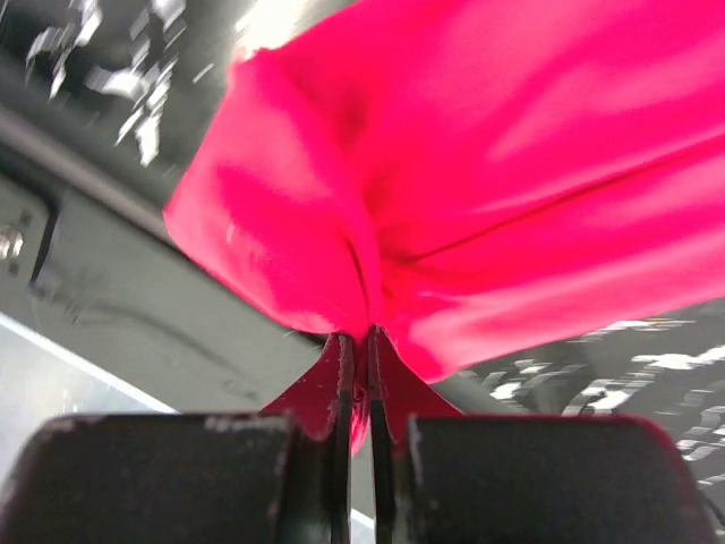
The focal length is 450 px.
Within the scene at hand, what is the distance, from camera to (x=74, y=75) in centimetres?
19.5

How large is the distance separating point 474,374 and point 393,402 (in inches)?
7.10

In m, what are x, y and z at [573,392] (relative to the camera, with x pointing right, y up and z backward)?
(0.116, -0.065, -0.247)

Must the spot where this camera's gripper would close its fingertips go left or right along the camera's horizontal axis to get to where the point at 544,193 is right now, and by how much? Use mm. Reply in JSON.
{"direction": "right", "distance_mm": 74}

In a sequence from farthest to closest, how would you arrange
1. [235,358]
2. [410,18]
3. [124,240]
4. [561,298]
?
[235,358]
[124,240]
[561,298]
[410,18]

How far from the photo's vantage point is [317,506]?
0.05 m

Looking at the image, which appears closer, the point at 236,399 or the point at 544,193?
the point at 544,193

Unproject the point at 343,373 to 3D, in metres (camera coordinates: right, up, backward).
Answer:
(-0.005, -0.022, -0.100)

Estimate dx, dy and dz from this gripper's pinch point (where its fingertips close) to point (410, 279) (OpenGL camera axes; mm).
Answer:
(21, 18, -51)

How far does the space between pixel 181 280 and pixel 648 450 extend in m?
0.25

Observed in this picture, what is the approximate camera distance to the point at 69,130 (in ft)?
0.69

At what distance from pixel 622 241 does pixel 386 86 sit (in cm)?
11.5

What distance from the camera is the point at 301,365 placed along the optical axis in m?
0.27

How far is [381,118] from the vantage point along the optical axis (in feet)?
0.57

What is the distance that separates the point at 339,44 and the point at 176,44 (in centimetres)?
7.1

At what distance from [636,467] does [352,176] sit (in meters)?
0.16

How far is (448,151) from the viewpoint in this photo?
178 millimetres

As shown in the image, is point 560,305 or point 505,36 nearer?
point 505,36

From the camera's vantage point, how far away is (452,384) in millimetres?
258

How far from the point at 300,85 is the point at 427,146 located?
0.06 m

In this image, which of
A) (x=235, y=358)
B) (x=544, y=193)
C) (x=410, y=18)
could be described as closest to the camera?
(x=410, y=18)

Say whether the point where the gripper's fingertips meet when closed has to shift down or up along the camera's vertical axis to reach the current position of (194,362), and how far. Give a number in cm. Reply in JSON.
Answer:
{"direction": "down", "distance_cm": 3.4}

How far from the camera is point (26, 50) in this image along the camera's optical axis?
19.2cm

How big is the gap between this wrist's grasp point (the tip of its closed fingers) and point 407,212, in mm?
65

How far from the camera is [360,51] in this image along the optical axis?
0.16m

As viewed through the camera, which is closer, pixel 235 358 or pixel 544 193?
pixel 544 193

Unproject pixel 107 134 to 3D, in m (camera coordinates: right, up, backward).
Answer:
(-0.123, 0.067, -0.207)
